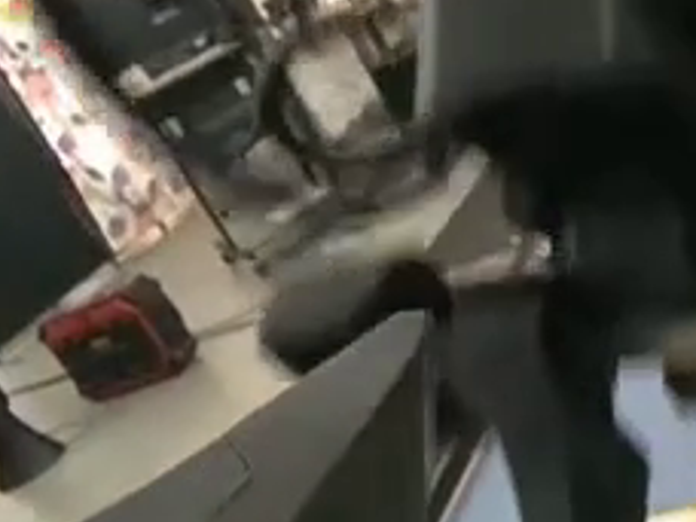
Looking through the camera, point (53, 257) is about 4.9 m away.
Point (358, 416) and point (105, 312) are 4.0 m apart.
In this image, the depth of point (59, 279) is roughly 4.9 m.
Seen from the camera, point (99, 334) lies at a depth of 4.0 m.
